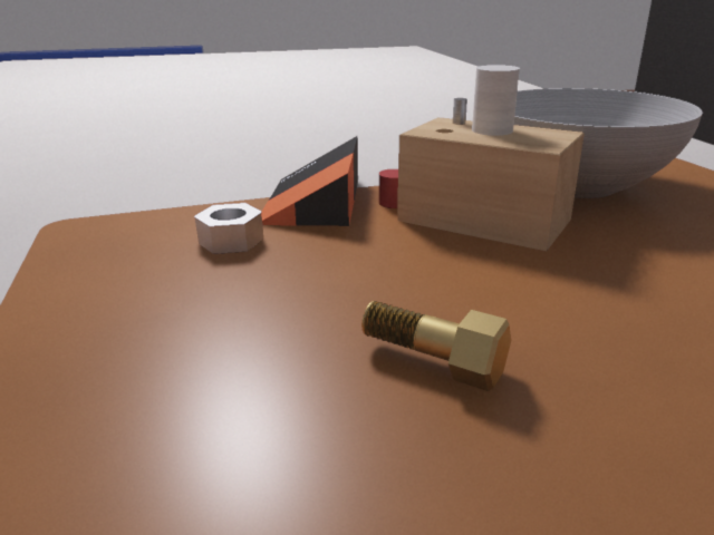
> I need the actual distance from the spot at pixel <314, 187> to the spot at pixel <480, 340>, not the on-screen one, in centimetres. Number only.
14.7
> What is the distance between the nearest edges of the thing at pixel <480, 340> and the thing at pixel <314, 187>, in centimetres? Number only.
9.8
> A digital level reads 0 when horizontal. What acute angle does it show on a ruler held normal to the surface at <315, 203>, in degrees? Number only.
0
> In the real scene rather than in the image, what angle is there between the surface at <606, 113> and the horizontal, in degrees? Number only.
70
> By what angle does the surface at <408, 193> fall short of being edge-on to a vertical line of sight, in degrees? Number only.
0
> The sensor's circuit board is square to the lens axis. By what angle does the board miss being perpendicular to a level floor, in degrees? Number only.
26
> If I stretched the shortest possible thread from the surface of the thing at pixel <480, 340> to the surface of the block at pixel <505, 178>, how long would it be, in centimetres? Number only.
8.9
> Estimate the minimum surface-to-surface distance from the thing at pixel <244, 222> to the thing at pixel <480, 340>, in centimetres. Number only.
8.8
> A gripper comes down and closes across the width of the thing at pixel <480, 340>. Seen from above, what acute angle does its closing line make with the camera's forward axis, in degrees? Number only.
31
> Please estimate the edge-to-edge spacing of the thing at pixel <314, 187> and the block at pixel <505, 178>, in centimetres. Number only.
2.3
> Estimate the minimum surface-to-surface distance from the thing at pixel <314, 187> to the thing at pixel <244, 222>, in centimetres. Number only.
0.6
